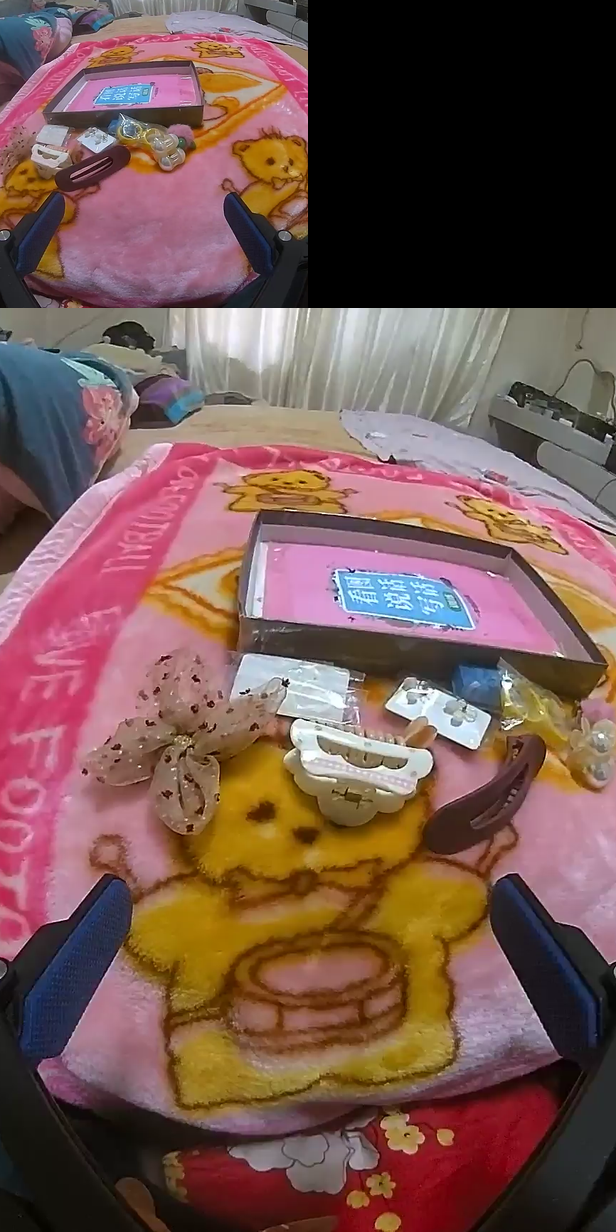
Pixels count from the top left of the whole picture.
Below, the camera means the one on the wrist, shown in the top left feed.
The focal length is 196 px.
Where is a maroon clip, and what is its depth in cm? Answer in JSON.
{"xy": [92, 170], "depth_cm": 24.4}
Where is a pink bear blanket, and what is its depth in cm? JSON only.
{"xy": [155, 226], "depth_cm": 20.2}
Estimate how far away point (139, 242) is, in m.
0.195
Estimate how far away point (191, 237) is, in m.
0.189
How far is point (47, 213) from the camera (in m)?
0.086
